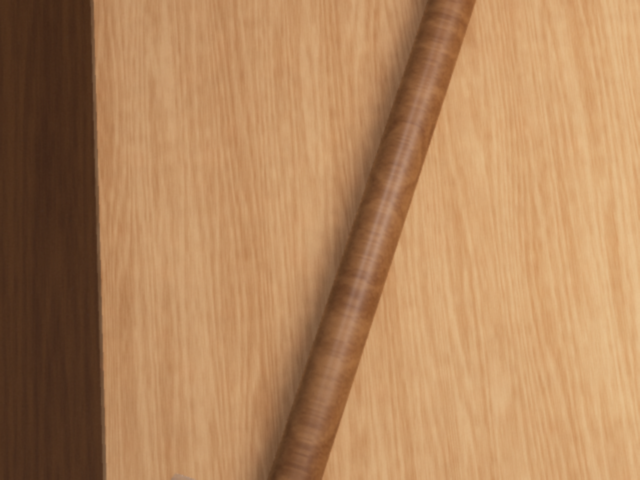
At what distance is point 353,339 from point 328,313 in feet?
0.062

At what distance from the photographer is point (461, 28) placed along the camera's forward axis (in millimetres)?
835

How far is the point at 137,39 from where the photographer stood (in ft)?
2.810

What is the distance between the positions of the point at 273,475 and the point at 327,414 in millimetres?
39

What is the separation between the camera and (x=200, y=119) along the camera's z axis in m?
0.839

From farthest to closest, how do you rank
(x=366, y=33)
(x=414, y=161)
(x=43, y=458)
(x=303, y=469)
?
1. (x=43, y=458)
2. (x=366, y=33)
3. (x=414, y=161)
4. (x=303, y=469)

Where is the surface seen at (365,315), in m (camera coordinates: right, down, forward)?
(0.022, 0.037, 0.777)

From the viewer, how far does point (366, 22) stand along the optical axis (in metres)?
0.859

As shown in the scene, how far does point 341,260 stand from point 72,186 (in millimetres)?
781

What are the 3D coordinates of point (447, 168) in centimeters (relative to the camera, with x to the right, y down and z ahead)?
(6.7, -3.8, 82.8)

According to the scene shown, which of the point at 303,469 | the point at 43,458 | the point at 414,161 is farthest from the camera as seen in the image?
the point at 43,458

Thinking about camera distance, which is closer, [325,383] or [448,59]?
[325,383]

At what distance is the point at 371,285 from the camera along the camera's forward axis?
0.781 m

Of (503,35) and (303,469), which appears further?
(503,35)

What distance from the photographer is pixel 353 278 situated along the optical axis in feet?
2.559

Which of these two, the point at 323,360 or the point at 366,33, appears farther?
the point at 366,33

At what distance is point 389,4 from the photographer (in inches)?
33.99

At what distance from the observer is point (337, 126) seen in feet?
2.747

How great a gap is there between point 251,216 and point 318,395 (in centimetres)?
11.2

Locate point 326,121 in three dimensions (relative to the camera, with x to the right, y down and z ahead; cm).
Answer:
(0.3, -6.3, 83.8)

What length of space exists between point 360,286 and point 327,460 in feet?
0.286

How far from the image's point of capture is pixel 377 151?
0.817 m

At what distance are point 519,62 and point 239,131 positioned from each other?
0.512 feet
